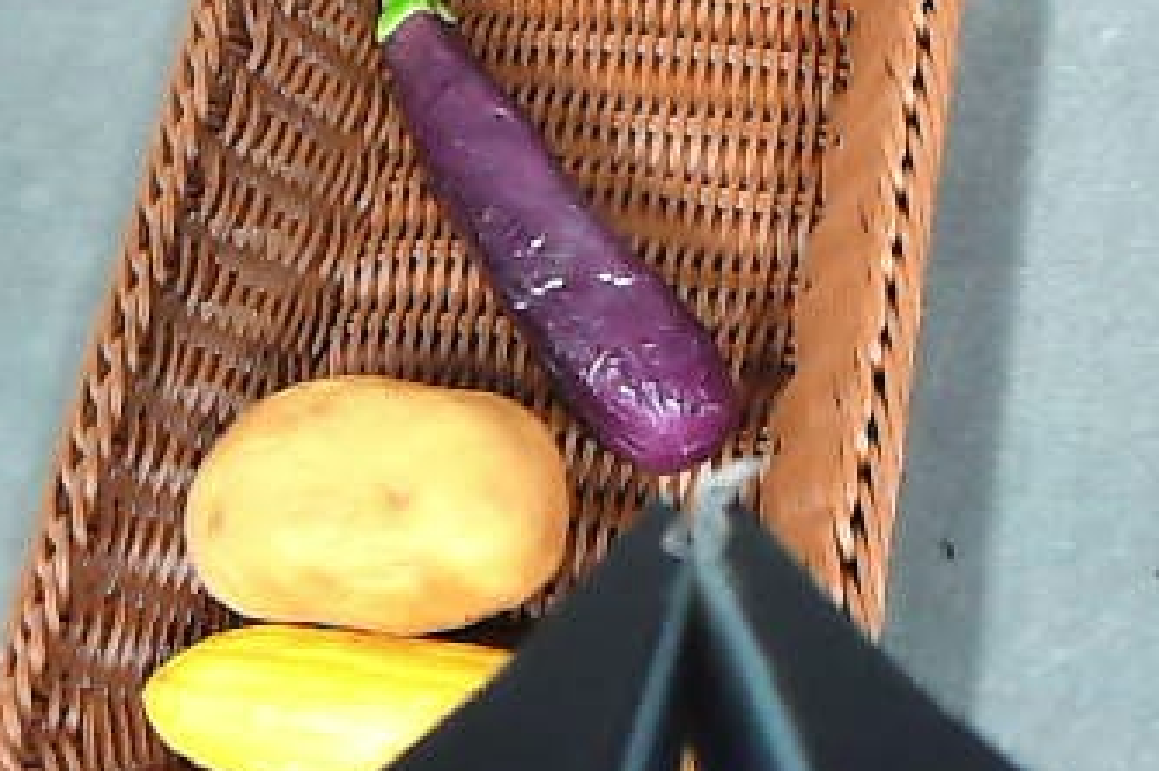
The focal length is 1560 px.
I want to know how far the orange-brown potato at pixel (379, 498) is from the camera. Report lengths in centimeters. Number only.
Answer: 34.4
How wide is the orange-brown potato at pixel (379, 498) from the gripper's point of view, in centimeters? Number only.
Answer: 5.6
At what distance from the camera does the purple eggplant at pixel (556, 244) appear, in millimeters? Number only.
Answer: 379
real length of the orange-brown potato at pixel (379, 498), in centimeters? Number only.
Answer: 8.6
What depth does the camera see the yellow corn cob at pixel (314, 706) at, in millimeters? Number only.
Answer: 349
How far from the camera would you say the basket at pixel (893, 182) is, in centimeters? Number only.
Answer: 35.9
